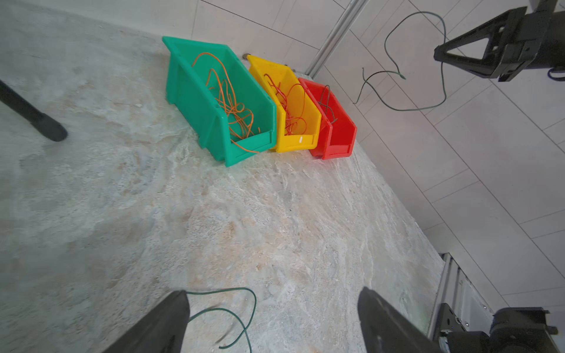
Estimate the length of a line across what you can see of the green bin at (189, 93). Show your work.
Real size ≈ 12.8 cm
Edges: (184, 116), (247, 71)
Apparent size = √((247 - 184)² + (116 - 71)²) = 77 px
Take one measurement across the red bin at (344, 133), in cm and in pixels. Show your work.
Real size ≈ 18.3 cm
Edges: (324, 86), (336, 157)
Apparent size = √((336 - 324)² + (157 - 86)²) = 72 px
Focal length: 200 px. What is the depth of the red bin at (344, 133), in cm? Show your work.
Depth = focal length × real size / apparent size = 200 × 18.3 / 72 = 50.8 cm
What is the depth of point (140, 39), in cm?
35.5
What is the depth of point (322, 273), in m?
0.312
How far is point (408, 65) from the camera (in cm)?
55.6
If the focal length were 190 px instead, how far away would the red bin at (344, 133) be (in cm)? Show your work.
Depth = focal length × real size / apparent size = 190 × 18.3 / 72 = 48.3 cm
